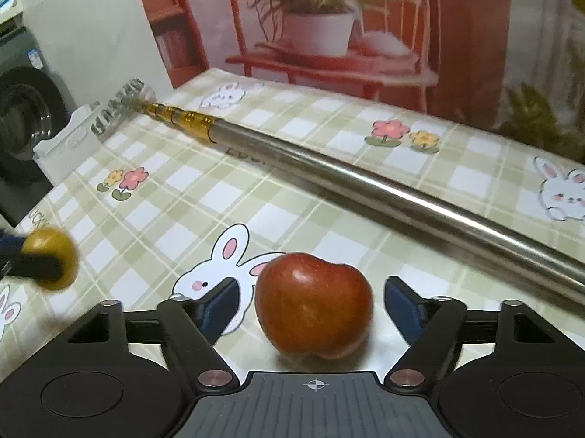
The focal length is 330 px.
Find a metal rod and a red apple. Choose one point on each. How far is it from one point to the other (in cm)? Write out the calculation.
Metal rod: pixel (546, 268), depth: about 17.4 cm
Red apple: pixel (313, 305), depth: about 16.4 cm
Offset in the image plane: about 15.6 cm
Depth offset = 17.4 - 16.4 = 1.0 cm
Total distance = sqrt(offset in the image plane^2 + depth offset^2) = sqrt(15.6^2 + 1.0^2) = 15.6 cm
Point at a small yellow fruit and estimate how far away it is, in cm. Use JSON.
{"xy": [46, 240], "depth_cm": 16.0}
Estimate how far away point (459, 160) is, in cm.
29.4
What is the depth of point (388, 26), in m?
0.47
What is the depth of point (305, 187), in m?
0.30
